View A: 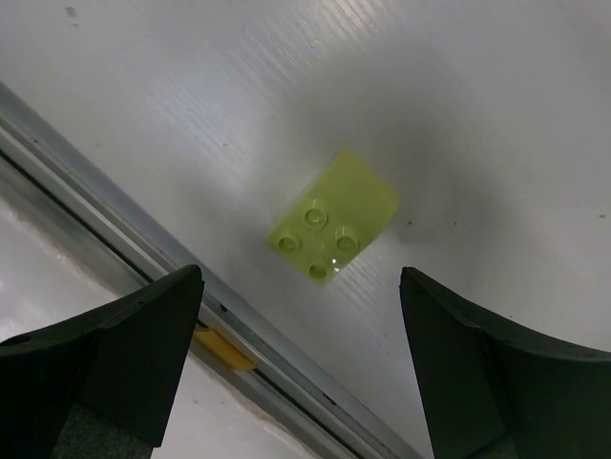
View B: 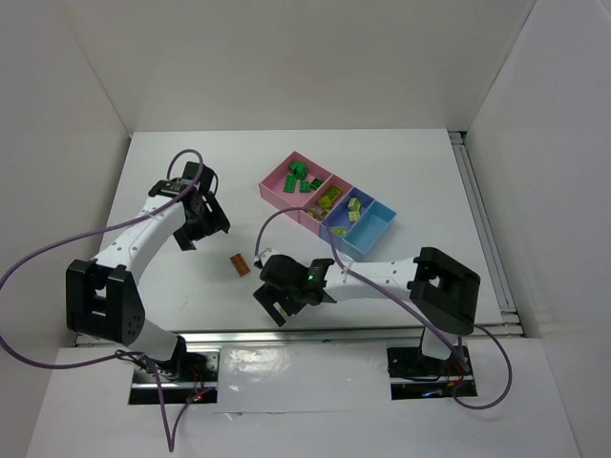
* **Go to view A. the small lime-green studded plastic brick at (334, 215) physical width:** 1.2 inches.
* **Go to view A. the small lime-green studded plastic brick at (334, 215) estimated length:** 1.9 inches.
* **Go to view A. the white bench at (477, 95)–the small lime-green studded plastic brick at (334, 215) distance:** 2.7 inches.
